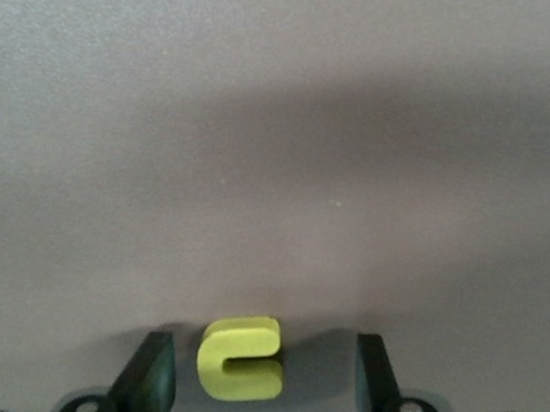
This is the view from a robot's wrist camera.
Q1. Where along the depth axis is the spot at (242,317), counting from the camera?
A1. That's 16.1 cm.

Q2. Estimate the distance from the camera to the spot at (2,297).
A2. About 16.2 cm.

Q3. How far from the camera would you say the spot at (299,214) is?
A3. The depth is 15.2 cm.

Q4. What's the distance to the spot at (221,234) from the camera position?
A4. The camera is 15.5 cm from the spot at (221,234).

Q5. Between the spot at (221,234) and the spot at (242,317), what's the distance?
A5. Straight line: 2.6 cm.

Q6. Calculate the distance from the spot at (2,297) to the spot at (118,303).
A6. Best guess: 3.4 cm.

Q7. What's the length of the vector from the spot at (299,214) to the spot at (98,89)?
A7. My estimate is 6.5 cm.

